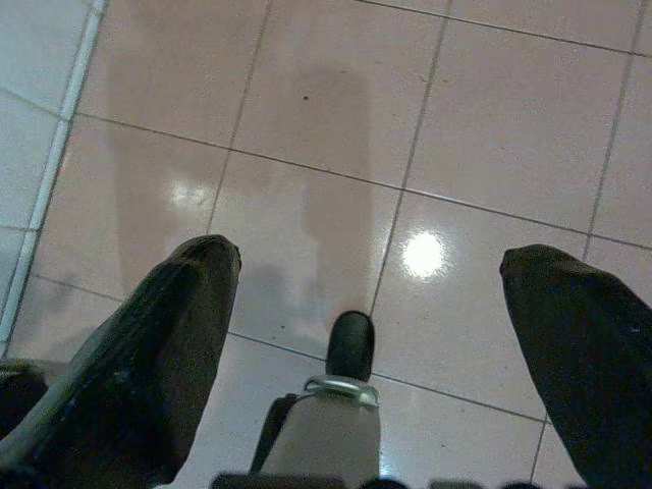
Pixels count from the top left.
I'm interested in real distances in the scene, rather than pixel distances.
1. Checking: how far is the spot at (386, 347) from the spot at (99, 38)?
around 67.3 centimetres
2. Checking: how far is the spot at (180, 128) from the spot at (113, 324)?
around 66.4 centimetres
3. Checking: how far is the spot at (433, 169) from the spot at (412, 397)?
around 35.1 centimetres
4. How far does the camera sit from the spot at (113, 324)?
around 6.5 centimetres
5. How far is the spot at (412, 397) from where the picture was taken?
around 63.2 centimetres
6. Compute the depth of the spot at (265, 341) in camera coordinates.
around 64.8 centimetres
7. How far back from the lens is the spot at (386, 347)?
around 63.5 centimetres
